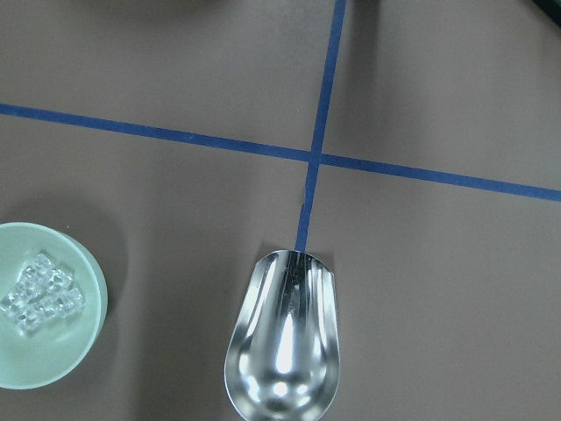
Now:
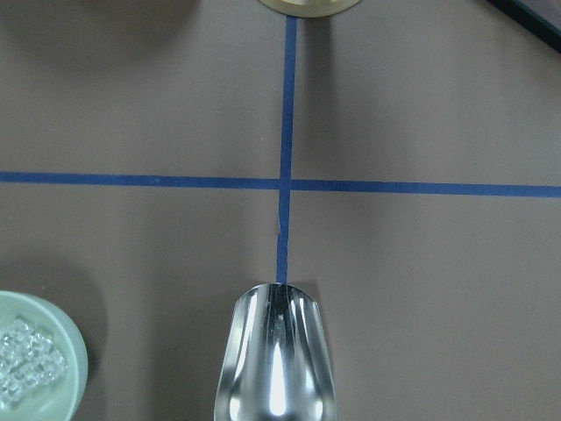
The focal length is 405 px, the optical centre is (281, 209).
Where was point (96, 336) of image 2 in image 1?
[116, 280]
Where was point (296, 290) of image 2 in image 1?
[315, 260]
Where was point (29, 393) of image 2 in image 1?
[45, 324]
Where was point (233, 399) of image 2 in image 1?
[243, 355]
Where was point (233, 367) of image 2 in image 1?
[246, 324]
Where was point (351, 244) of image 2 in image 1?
[371, 223]
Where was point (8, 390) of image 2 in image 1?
[26, 319]
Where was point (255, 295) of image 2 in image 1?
[275, 259]
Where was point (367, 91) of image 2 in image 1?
[407, 77]
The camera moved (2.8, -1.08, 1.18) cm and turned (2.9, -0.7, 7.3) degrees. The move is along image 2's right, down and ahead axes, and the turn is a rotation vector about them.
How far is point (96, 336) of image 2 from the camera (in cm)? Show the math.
Match in image 1: (116, 280)
Lens distortion: small
Corrected for the turn = (116, 280) rotated by (-2.9, 0.7, -7.3) degrees = (132, 321)
Parallax in x = 132 - 96 = 36 px
Pixels from centre = 132 - 281 = -149 px
Depth = (focal length * move right - pixels from centre * move ahead) / parallax = (405 * 2.8 - (-149) * 1.18) / 36 = (1134 - (-175.82)) / 36 = 1309.82 / 36 = 36.4 cm
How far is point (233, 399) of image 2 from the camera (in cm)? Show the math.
Match in image 1: (243, 355)
Lens distortion: small
Corrected for the turn = (243, 355) rotated by (-2.9, 0.7, -7.3) degrees = (268, 382)
Parallax in x = 268 - 233 = 35 px
Pixels from centre = 268 - 281 = -13 px
Depth = (focal length * move right - pixels from centre * move ahead) / parallax = (405 * 2.8 - (-13) * 1.18) / 35 = (1134 - (-15.34)) / 35 = 1149.34 / 35 = 32.8 cm
